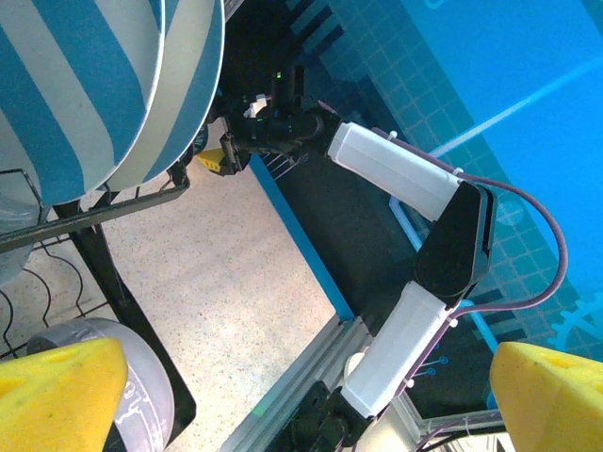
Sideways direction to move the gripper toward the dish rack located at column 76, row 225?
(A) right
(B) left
B
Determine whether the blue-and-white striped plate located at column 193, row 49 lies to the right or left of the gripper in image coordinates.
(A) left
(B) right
A
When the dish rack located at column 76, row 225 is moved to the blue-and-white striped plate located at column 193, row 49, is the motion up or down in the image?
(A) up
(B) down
A
